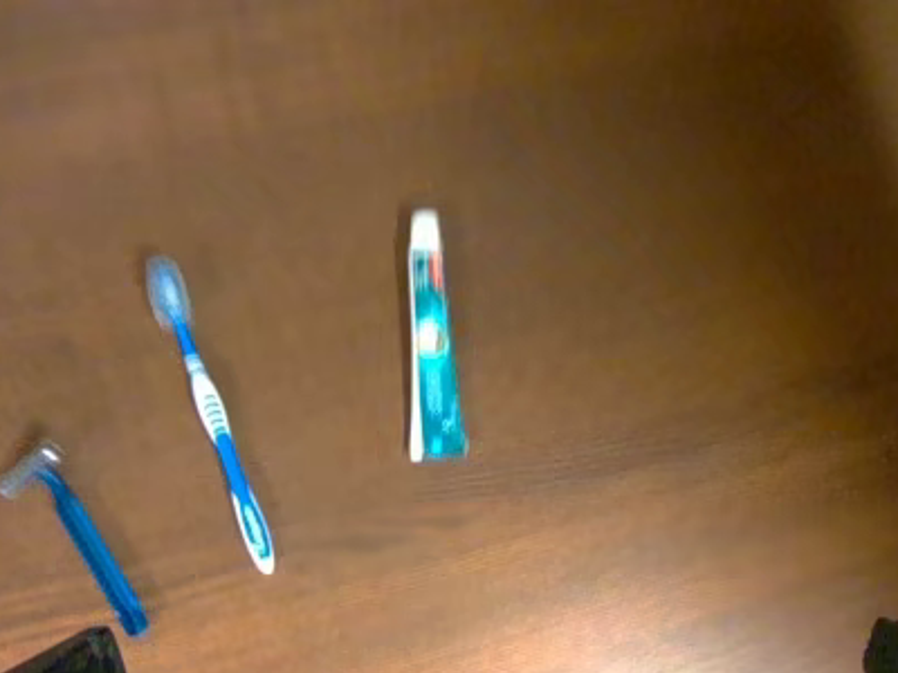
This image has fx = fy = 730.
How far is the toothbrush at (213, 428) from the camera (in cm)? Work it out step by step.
Physical span ≈ 18.9 cm
Endpoints: (154, 255), (263, 574)
Apparent span = √((263 - 154)² + (574 - 255)²) = 337 px
Depth = focal length · physical span / apparent span = 730 · 18.9 / 337 = 40.9 cm
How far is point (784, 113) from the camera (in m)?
0.511
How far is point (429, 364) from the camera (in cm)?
42.7
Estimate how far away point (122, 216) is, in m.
0.430
